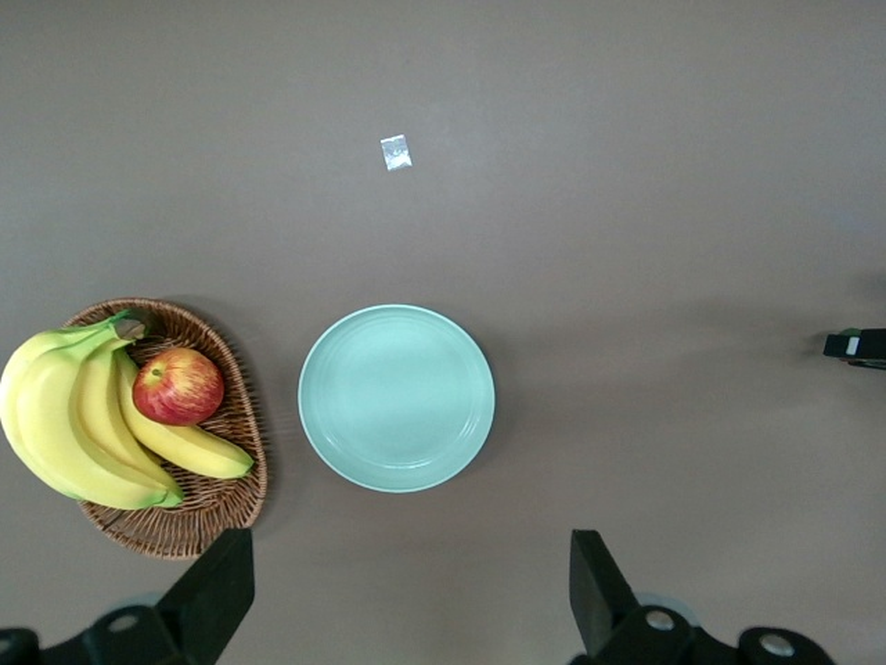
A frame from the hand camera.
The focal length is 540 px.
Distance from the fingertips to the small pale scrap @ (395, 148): 43 cm.
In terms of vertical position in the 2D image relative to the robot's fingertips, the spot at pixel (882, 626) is further down.
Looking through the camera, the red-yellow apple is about 49 cm away.
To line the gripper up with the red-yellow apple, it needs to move 23 cm left.
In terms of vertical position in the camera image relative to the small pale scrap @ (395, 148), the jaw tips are further down.
